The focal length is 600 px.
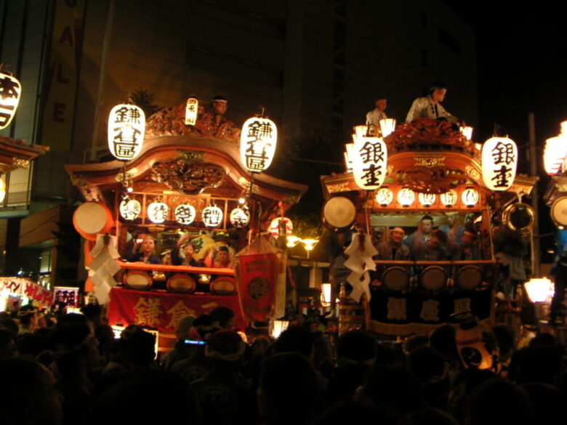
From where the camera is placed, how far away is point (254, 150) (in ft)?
46.1

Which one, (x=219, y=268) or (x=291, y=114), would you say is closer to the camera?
(x=219, y=268)

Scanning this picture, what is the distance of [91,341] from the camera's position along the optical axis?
16.4ft

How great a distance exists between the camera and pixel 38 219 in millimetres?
31844

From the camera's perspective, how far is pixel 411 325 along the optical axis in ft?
44.2

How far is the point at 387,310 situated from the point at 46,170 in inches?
968

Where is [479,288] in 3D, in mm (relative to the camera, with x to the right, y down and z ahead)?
(4429, 1709, 13461)

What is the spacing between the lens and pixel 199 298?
14172mm

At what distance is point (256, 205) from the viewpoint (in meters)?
15.6

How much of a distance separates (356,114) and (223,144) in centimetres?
3072

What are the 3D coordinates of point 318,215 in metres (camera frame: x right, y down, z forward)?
(1.79, 0.15, 30.94)

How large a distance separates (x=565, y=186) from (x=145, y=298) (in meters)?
10.3

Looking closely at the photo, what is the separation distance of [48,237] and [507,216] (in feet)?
81.5

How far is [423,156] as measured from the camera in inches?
527

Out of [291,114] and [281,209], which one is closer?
[281,209]

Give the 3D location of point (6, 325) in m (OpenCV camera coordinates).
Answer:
(-3.17, 1.30, 6.80)

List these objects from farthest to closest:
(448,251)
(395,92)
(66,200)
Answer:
1. (395,92)
2. (66,200)
3. (448,251)

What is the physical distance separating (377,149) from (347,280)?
9.78 ft

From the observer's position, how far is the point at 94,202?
556 inches

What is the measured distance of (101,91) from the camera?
1265 inches

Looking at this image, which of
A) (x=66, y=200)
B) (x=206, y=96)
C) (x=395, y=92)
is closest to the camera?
(x=66, y=200)

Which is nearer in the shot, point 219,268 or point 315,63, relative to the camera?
point 219,268

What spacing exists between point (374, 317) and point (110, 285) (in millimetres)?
5921
